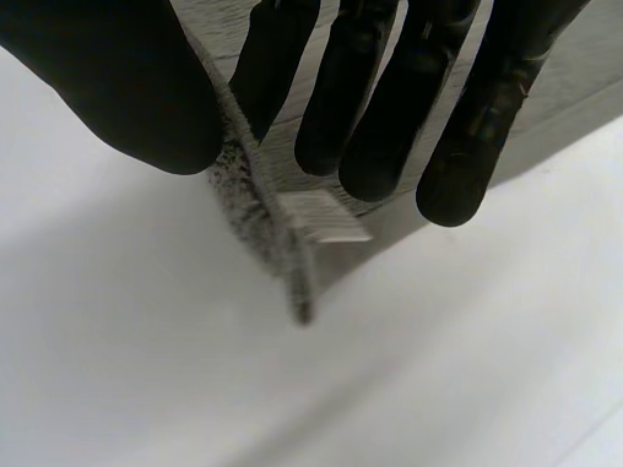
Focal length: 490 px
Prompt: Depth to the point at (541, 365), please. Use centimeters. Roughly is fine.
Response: 25 cm

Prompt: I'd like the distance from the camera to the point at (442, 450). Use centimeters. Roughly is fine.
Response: 23 cm

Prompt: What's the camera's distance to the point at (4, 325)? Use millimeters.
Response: 189 mm

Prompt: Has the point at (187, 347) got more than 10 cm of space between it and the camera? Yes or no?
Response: yes

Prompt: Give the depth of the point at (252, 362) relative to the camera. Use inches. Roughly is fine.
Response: 8 in

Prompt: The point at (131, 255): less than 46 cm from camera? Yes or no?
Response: yes

